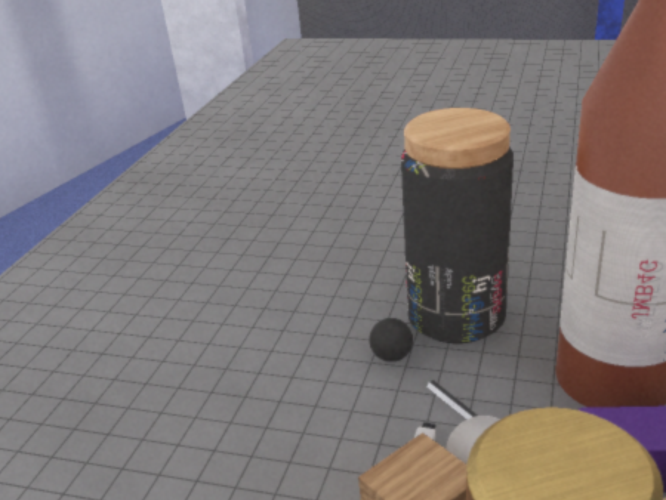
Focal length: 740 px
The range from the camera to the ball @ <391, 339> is 49.4 centimetres.
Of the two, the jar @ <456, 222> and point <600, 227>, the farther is the jar @ <456, 222>.
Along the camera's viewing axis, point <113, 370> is 53.4 centimetres out.
